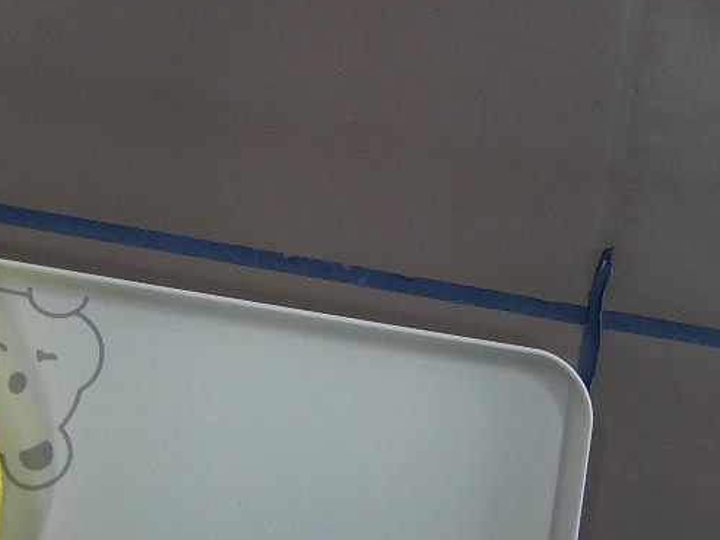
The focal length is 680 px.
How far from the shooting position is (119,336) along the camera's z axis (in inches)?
13.93

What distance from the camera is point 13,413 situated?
0.350 metres

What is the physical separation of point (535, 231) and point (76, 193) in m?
0.244

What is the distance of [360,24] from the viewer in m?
0.372

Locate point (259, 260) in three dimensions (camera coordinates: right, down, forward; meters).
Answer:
(-0.053, -0.005, 0.360)

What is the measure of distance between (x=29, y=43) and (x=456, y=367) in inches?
11.26

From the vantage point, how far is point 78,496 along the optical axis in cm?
34.7

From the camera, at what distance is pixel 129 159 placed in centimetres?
36.4

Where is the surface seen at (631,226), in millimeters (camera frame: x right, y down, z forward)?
(147, -23, 364)

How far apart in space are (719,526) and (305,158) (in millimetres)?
292

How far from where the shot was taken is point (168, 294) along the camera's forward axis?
354 millimetres

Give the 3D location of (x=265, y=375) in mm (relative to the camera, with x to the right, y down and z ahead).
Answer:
(-49, 55, 353)

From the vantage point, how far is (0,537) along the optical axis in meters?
0.345

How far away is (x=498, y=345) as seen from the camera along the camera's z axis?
1.147ft

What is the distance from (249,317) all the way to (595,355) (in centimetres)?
18.4

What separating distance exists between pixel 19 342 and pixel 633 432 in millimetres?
322

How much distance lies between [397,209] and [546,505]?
0.566ft

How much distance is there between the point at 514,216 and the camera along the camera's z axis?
363mm
